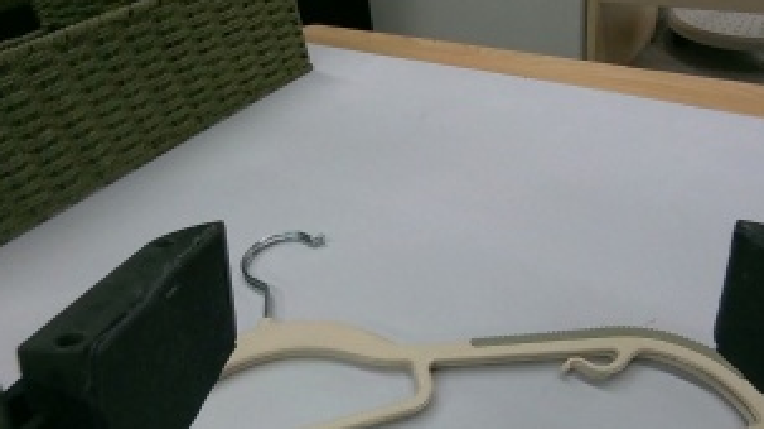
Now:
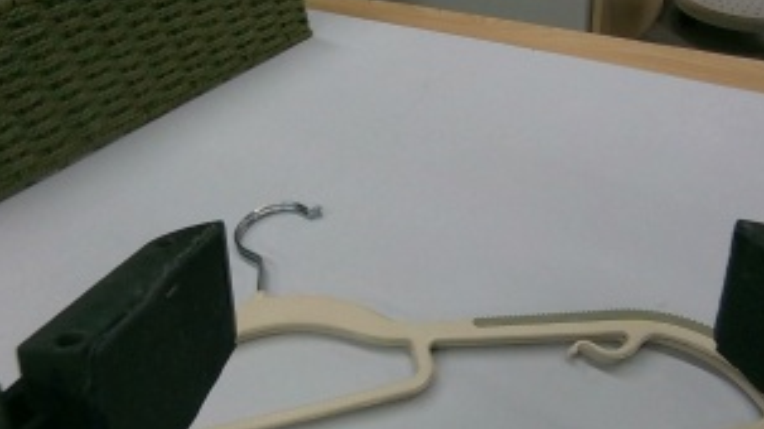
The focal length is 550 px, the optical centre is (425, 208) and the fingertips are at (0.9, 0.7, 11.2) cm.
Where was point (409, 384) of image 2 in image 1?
[409, 404]
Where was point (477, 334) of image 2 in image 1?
[475, 354]
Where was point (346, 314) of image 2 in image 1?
[349, 338]
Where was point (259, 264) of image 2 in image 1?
[265, 292]
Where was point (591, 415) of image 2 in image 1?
[584, 428]
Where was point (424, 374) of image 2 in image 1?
[424, 394]
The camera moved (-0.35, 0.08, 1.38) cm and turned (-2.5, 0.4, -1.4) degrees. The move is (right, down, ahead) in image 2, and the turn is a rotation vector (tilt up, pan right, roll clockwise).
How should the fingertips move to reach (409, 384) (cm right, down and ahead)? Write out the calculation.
In image 1: (409, 404)
Lens distortion: small
Without the rotation = (409, 404) rotated by (2.5, -0.4, 1.4) degrees = (401, 377)
Shift in x = 401 - 409 = -8 px, too small to triangulate
Depth ≈ 23.1 cm
Right of the camera = (x - centre x) · depth / focal length = (409 - 425) · 23.1 / 550 = -0.7 cm
Down from the camera = (y - centre y) · depth / focal length = (384 - 208) · 23.1 / 550 = 7.4 cm
Offset = (right, down, depth) - fingertips = (-0.7, 7.4, 23.1) - (0.9, 0.7, 11.2) = (-1.6, 6.7, 11.9) cm
Is that point where the fingertips would close? no
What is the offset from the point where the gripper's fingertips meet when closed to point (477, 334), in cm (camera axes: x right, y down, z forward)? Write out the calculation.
In image 1: (475, 354)
Lens distortion: small
Without the rotation = (475, 354) rotated by (2.5, -0.4, 1.4) degrees = (467, 330)
Shift in x = 467 - 477 = -10 px
Pixels from centre = 467 - 425 = 42 px
Depth = (focal length · move right - pixels from centre · move ahead) / shift = (550 · (-0.35) - 42 · 1.38) / (-10) = (-192.5 - 57.96) / (-10) = -250.46 / (-10) = 25.0 cm
Right of the camera = (x - centre x) · depth / focal length = (477 - 425) · 25.0 / 550 = 2.4 cm
Down from the camera = (y - centre y) · depth / focal length = (334 - 208) · 25.0 / 550 = 5.7 cm
Offset = (right, down, depth) - fingertips = (2.4, 5.7, 25.0) - (0.9, 0.7, 11.2) = (1.5, 5.0, 13.8) cm
Is that point where the fingertips would close? no
